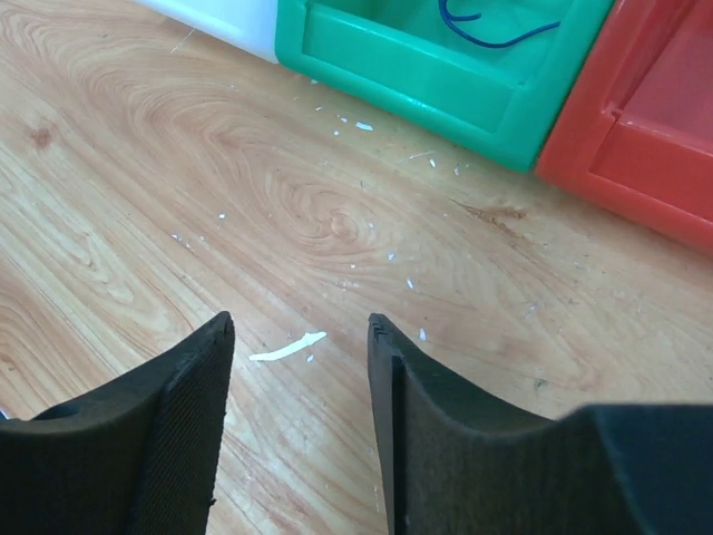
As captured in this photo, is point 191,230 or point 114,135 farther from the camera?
point 114,135

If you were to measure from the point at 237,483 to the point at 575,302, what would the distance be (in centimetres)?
14.4

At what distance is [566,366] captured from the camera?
0.566 ft

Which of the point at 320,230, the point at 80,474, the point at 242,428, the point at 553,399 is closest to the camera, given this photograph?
the point at 80,474

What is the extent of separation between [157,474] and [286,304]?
0.128 metres

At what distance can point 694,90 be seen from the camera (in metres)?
0.190

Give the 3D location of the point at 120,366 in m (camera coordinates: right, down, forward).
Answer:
(-0.108, 0.045, 0.211)

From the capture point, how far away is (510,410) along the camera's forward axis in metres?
0.079

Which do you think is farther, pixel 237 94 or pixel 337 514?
pixel 237 94

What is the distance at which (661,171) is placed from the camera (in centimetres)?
14.7

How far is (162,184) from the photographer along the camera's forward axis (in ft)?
0.786

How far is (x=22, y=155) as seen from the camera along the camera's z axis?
0.892ft

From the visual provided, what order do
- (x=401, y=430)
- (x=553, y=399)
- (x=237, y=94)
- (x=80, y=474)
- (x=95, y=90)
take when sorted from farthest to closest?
1. (x=95, y=90)
2. (x=237, y=94)
3. (x=553, y=399)
4. (x=401, y=430)
5. (x=80, y=474)

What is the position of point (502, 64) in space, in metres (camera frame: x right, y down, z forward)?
(0.064, -0.089, 0.213)

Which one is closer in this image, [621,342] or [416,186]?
[621,342]

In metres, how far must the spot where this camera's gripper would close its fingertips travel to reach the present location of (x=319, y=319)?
0.050

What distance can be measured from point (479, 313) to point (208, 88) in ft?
0.604

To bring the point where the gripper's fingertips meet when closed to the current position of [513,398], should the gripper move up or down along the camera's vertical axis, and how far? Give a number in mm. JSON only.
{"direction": "down", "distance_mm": 27}

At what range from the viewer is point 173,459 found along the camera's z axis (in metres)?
0.084

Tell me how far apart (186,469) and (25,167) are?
0.258 m

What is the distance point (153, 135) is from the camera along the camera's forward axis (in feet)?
0.828

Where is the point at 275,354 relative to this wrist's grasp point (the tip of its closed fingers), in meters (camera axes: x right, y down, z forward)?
(-0.017, 0.018, 0.049)

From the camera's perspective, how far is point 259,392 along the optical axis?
193mm

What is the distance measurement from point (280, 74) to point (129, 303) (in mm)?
138

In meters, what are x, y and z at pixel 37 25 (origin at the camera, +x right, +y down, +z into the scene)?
(-0.220, -0.167, 0.310)

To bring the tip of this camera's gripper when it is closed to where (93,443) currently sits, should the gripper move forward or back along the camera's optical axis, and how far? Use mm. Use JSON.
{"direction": "back", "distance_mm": 94}

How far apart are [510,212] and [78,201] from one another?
0.220 m
